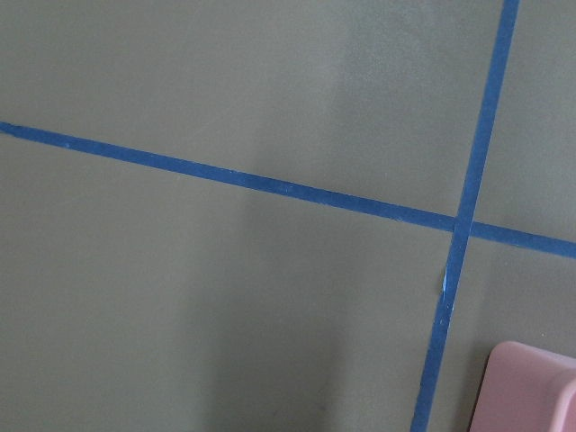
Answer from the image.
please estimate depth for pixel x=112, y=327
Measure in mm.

297mm.

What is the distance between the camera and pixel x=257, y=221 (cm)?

28.9cm.

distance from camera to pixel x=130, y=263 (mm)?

299mm.

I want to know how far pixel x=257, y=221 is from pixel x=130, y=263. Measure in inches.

3.8in.

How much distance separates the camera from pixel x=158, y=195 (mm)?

299mm.

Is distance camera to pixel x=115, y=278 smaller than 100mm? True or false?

False.

